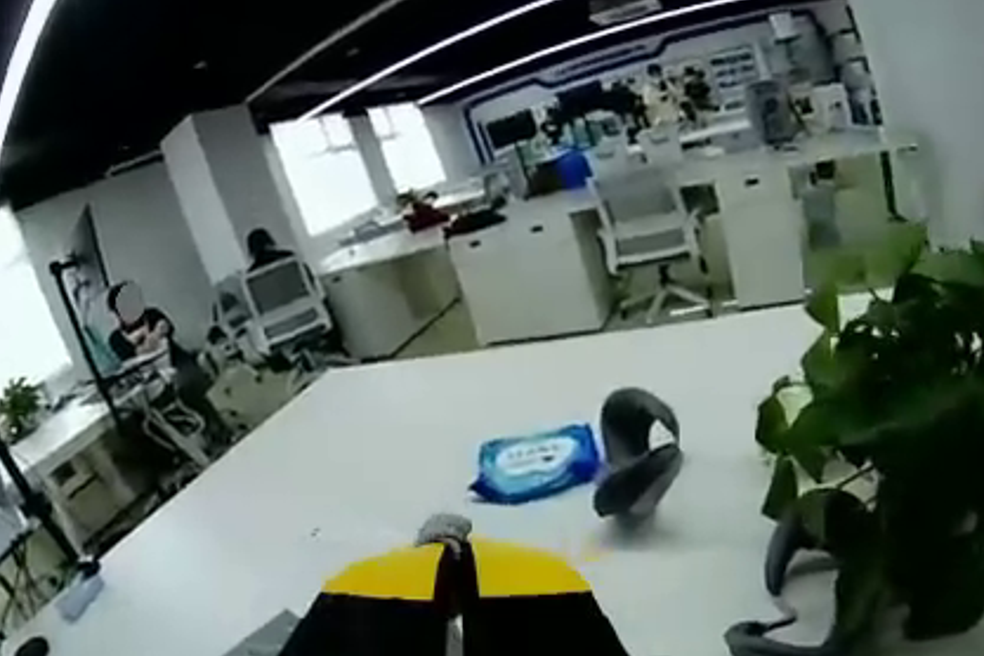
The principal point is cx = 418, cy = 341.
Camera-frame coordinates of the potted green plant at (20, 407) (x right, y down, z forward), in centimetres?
(-265.4, 54.6, 226.4)
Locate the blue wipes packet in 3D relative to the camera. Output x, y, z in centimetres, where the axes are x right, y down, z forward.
(12.4, 19.5, 64.2)
